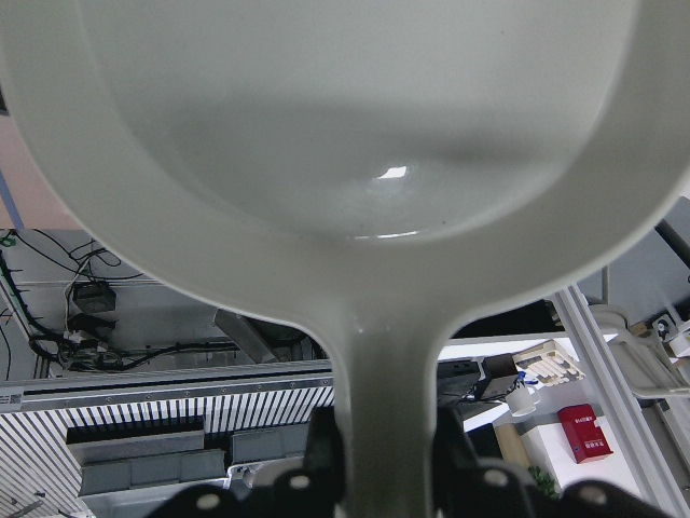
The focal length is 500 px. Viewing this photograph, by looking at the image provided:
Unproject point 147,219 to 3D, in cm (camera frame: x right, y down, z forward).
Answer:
(-6.9, -1.4, 17.2)

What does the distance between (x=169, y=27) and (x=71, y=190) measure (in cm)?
8.0

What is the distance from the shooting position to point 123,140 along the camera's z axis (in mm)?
188

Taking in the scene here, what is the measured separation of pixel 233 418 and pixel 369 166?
3.776 ft

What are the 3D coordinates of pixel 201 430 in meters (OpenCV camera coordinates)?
(-0.361, 0.422, 1.238)

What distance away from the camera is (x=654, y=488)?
0.541 meters

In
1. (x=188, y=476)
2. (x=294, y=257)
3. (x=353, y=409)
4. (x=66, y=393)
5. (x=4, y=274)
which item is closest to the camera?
(x=353, y=409)

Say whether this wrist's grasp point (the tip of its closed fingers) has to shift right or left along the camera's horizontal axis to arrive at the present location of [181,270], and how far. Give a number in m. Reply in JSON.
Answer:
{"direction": "left", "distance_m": 0.065}

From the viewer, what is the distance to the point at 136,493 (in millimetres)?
1293

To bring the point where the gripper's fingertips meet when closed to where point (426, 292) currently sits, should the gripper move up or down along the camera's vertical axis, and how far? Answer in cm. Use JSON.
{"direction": "up", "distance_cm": 4.6}

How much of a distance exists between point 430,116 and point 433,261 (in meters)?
0.064

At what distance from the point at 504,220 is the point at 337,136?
0.252 feet

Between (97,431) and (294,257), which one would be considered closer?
(294,257)

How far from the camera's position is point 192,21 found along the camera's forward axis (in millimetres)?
193

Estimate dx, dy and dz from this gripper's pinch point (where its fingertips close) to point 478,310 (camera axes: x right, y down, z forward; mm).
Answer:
(30, -41, 1)

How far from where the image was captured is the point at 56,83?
0.543 ft

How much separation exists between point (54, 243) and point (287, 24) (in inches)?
67.05

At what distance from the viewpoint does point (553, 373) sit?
1.620 metres

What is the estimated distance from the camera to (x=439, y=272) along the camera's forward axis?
0.185m

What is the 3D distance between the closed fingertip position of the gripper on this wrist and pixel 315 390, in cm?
106.1

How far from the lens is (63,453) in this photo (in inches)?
48.86

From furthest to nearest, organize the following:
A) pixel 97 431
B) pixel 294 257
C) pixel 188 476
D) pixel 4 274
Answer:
pixel 4 274, pixel 188 476, pixel 97 431, pixel 294 257

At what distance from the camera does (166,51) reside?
19.4 centimetres

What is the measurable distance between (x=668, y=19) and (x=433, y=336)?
0.138 m

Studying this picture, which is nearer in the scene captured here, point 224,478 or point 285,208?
point 285,208

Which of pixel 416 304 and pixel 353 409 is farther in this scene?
pixel 416 304

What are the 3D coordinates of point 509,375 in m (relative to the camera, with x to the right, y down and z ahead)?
(0.483, 0.346, 1.495)
